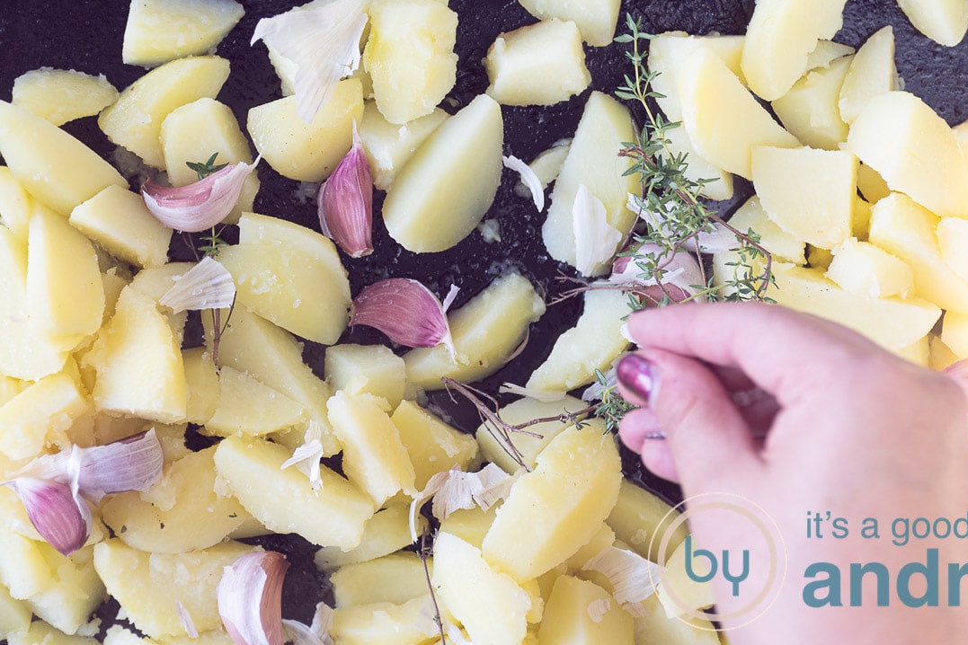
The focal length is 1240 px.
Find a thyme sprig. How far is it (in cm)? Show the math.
Pixel: (678, 198)
Edges: (615, 39), (716, 300)
Apparent size = sqrt((716 - 615)**2 + (300 - 39)**2) = 280 px
True size ~ 7.5 cm
Distance from the camera = focal length * true size / apparent size = 1240 * 7.5 / 280 = 33.2 cm
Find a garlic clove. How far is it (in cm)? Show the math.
Pixel: (349, 202)
Edges: (346, 253), (352, 121)
Apparent size = sqrt((352 - 346)**2 + (253 - 121)**2) = 132 px
True size ~ 3.7 cm
Distance from the camera = focal length * true size / apparent size = 1240 * 3.7 / 132 = 34.8 cm
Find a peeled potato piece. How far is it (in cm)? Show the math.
Pixel: (592, 175)
Edges: (566, 261), (616, 101)
Apparent size = sqrt((616 - 566)**2 + (261 - 101)**2) = 168 px
True size ~ 4.7 cm
Distance from the camera = focal length * true size / apparent size = 1240 * 4.7 / 168 = 34.7 cm
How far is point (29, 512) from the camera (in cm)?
31.6
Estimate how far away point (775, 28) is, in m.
0.341
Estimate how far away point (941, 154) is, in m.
0.335
